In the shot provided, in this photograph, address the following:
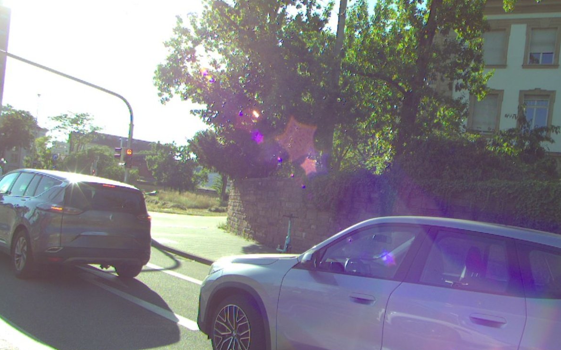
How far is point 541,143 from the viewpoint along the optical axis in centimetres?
1271

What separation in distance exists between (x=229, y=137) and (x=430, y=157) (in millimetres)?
11616

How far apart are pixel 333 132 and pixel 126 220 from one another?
854 cm

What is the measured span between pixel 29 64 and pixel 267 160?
8.95 meters

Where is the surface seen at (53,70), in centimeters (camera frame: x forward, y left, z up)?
(1875, 832, 366)

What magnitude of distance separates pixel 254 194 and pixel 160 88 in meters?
5.20

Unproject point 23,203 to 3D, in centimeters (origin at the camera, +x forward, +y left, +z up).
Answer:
(757, 388, -45)

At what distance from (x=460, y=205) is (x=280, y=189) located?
7294mm

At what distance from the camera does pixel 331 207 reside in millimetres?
13524

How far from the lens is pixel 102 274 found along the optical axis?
28.6 feet

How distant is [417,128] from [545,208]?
30.3 ft

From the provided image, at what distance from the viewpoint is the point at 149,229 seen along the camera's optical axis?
8.10 metres

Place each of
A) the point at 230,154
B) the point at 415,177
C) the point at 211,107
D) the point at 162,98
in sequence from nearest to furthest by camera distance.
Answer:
the point at 415,177, the point at 162,98, the point at 211,107, the point at 230,154

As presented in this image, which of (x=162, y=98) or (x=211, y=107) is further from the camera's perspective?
(x=211, y=107)

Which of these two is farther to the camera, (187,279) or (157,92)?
(157,92)

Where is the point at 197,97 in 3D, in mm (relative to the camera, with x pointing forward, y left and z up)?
(19848, 3317, 3011)

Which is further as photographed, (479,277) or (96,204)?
(96,204)

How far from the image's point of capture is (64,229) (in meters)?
7.19

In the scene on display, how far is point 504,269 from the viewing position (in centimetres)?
313

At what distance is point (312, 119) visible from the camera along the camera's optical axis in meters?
16.6

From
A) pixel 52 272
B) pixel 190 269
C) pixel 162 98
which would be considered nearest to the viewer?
pixel 52 272

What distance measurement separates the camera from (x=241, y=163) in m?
20.4

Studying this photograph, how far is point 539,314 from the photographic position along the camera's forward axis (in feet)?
8.86
